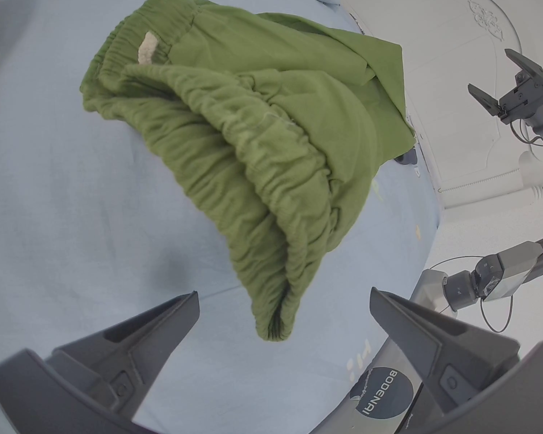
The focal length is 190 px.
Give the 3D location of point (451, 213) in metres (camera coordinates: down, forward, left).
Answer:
(0.003, 0.562, -0.721)

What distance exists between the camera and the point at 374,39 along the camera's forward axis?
164 mm

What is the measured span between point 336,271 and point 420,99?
2.820ft

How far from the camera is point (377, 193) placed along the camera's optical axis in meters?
0.261

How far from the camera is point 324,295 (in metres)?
0.162

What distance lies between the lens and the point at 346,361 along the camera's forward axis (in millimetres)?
165

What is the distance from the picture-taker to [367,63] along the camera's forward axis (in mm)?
172

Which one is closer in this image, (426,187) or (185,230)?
(185,230)

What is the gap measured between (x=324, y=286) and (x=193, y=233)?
122mm

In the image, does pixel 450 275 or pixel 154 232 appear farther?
pixel 450 275

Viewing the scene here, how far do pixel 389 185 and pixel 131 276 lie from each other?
37.1cm

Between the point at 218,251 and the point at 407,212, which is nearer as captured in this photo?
the point at 218,251

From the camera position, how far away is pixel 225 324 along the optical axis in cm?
11.1

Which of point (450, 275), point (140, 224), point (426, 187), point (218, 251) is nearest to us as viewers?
point (140, 224)

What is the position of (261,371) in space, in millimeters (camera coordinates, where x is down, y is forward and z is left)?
(113, 116, 9)

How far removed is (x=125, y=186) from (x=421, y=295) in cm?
50.3

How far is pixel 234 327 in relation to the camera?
114mm

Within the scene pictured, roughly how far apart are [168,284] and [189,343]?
38 millimetres

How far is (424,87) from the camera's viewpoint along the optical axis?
51.9 centimetres

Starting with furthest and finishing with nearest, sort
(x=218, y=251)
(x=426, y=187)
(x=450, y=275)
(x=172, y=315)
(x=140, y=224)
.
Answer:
(x=426, y=187)
(x=450, y=275)
(x=218, y=251)
(x=140, y=224)
(x=172, y=315)

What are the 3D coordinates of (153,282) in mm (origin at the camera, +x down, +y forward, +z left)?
(38, 94, 67)

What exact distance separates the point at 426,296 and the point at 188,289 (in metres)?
0.456

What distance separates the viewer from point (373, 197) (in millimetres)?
250
